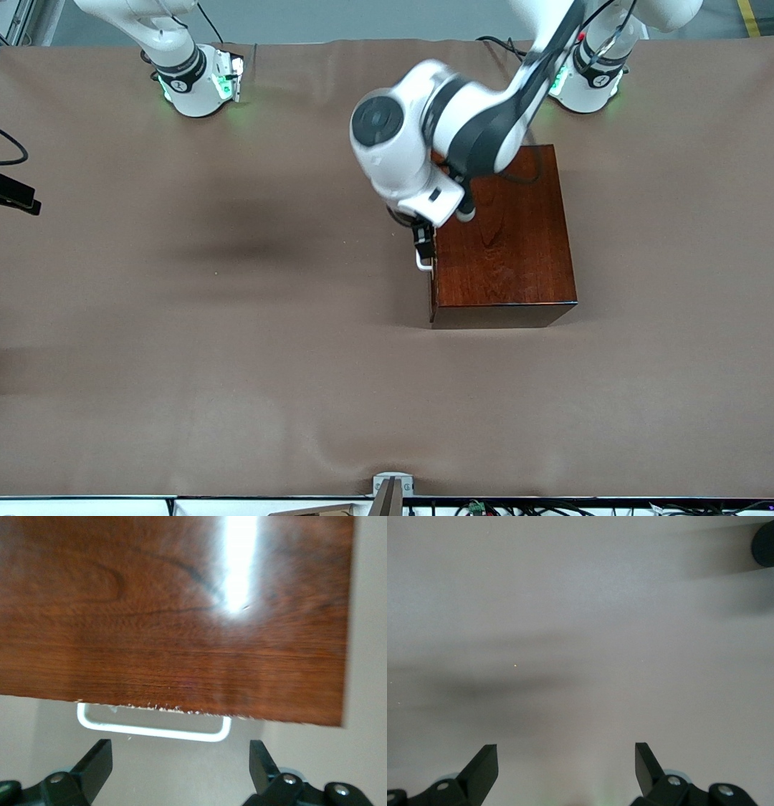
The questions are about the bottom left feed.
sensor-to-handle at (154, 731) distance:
39.6 cm.
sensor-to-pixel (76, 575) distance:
20.1 cm.
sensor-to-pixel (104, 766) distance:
13.9 cm.
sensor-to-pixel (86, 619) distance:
19.8 cm.
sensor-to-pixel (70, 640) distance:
19.6 cm.
